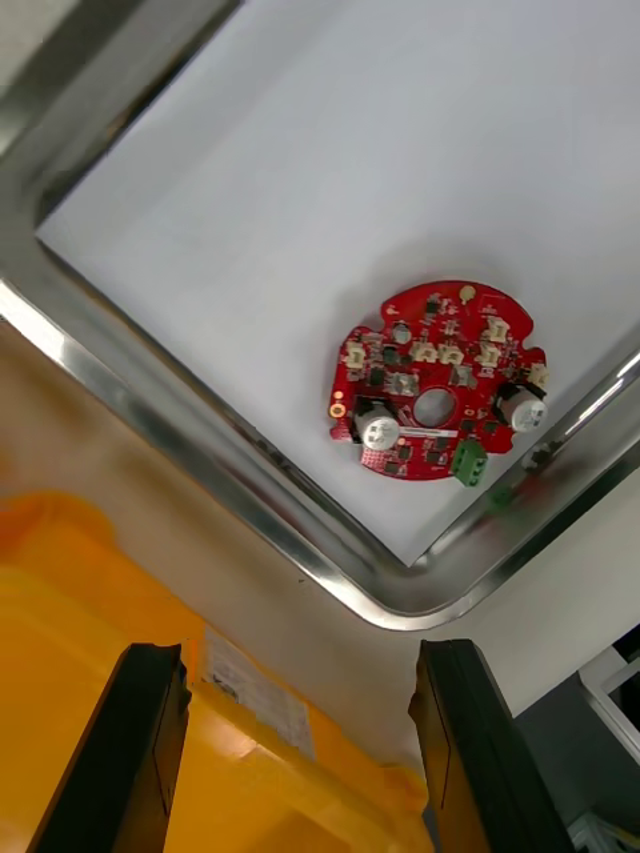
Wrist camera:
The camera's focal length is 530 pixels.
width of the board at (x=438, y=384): 89 millimetres.
